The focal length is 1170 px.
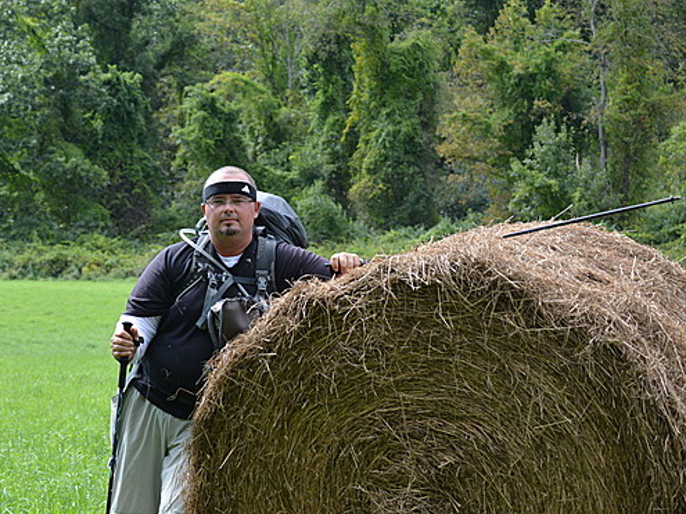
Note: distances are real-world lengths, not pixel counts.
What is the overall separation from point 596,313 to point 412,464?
0.99m

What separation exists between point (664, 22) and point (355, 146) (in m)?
12.9

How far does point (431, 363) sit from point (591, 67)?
3803 cm

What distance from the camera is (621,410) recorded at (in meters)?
4.44

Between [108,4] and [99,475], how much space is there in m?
48.4

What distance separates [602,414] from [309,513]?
51.5 inches

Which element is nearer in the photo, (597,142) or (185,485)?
(185,485)

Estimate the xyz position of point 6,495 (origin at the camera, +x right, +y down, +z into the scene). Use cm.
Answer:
(-231, 164, 789)

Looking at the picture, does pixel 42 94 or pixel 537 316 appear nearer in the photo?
pixel 537 316

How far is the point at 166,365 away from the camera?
17.2 feet

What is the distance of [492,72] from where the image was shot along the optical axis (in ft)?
136

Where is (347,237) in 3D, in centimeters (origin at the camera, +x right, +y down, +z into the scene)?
(15, -73, 4407)

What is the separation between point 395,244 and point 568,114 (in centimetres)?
758

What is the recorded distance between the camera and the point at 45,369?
58.1 ft

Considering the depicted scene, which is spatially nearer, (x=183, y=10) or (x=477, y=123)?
(x=477, y=123)

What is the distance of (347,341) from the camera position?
473 centimetres

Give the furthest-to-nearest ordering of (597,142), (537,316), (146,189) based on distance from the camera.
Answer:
(146,189) > (597,142) > (537,316)

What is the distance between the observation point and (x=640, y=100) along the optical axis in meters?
39.9

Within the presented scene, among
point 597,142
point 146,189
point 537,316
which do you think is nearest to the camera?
point 537,316

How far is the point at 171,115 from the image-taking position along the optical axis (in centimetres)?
5276

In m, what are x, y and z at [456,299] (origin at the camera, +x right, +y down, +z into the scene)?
(0.44, 0.17, 4.55)

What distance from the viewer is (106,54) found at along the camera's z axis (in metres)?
54.3

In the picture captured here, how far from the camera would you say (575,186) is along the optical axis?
39115mm
